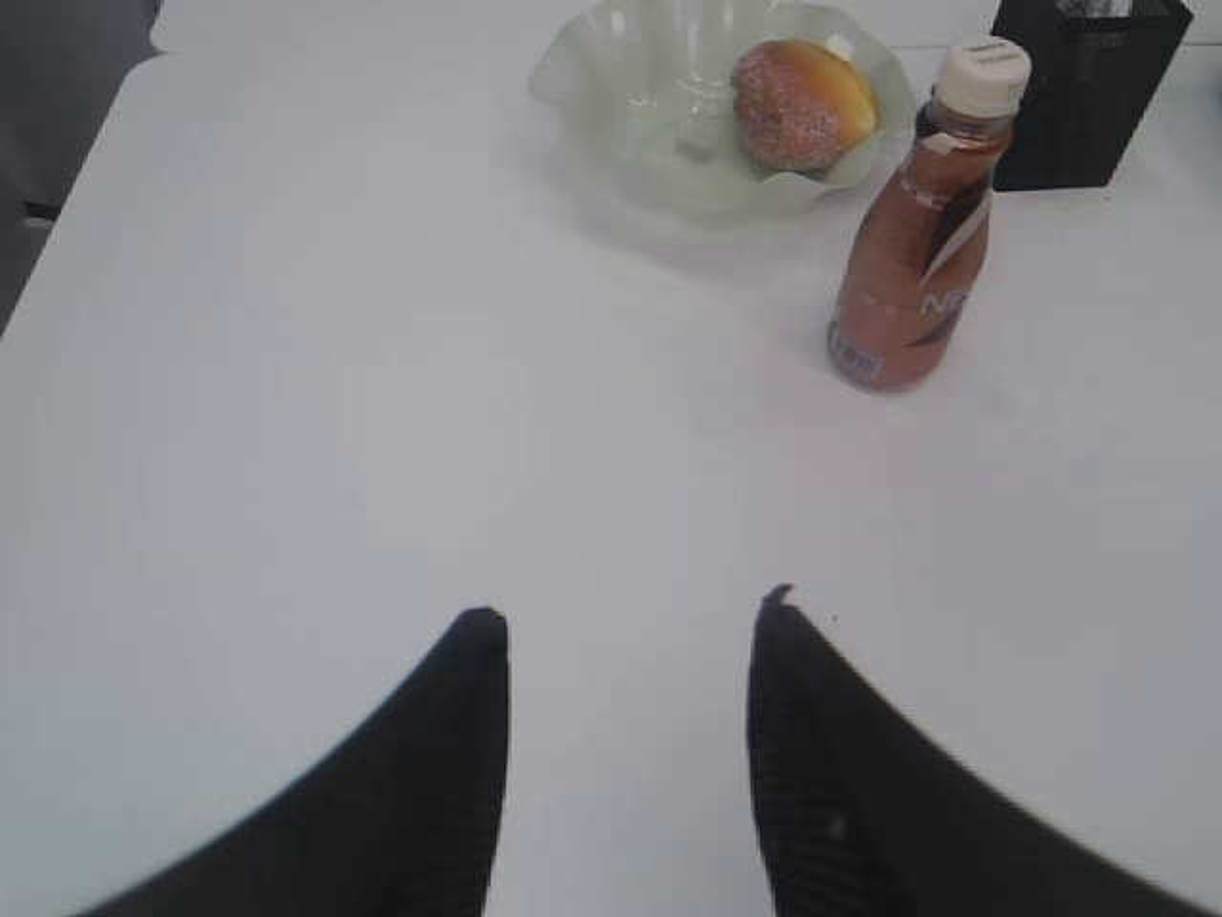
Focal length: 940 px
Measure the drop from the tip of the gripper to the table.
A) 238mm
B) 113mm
A) 238mm
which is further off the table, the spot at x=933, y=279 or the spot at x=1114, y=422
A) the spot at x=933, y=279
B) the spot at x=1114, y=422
A) the spot at x=933, y=279
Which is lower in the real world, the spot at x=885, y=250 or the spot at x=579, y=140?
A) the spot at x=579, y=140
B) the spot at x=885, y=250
A) the spot at x=579, y=140
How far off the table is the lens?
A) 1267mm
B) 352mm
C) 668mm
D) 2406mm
B) 352mm
